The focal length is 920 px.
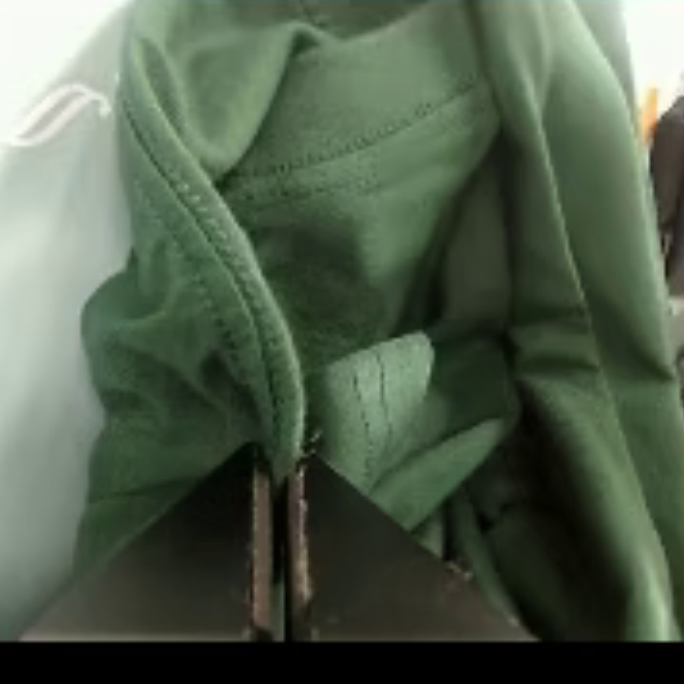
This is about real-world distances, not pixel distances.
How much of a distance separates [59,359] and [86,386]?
1.1 cm

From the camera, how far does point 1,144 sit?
0.592 ft

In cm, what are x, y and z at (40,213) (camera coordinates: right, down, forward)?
(-6.4, -2.7, 19.2)

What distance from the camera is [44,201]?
192mm

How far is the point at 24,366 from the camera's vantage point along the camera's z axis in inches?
7.79

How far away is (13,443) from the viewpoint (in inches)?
7.85

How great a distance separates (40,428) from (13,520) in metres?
0.021

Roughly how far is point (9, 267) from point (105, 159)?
34 mm

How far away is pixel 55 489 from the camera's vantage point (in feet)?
0.697

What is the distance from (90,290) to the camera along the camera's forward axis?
8.20 inches

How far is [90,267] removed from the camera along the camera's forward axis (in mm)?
207

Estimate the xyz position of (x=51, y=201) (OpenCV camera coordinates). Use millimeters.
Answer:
(-62, -30, 194)

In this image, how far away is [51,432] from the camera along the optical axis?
208 mm

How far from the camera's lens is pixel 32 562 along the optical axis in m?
0.211

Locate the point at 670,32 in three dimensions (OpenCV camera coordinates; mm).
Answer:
(183, -173, 525)

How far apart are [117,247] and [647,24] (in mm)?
376
